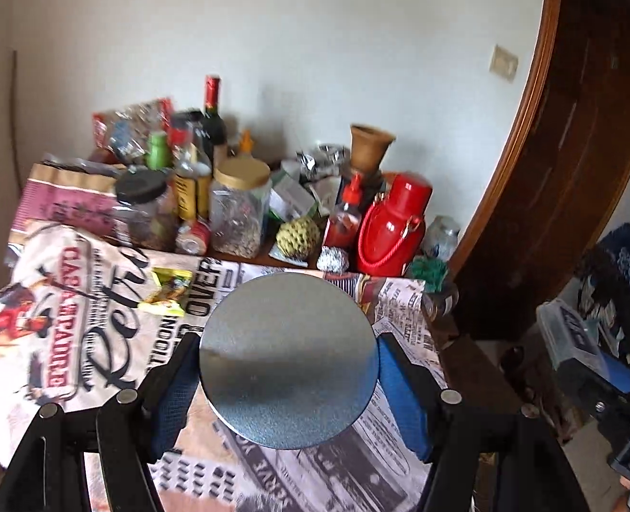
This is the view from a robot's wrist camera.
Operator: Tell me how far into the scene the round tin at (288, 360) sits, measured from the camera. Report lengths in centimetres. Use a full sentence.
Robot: The camera is separated from the round tin at (288, 360) by 10.1 cm.
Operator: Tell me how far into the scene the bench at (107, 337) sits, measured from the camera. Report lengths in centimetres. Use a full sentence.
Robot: The camera is separated from the bench at (107, 337) by 32.8 cm.
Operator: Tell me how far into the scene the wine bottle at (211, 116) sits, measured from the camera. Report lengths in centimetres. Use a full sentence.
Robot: The camera is separated from the wine bottle at (211, 116) by 48.9 cm.
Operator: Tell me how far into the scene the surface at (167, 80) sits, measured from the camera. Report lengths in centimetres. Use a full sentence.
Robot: The camera is separated from the surface at (167, 80) by 55.7 cm.
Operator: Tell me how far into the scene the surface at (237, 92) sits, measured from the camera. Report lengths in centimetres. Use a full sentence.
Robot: The camera is separated from the surface at (237, 92) by 60.5 cm.
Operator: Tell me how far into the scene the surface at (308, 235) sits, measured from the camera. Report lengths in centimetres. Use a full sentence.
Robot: The camera is separated from the surface at (308, 235) by 51.1 cm.
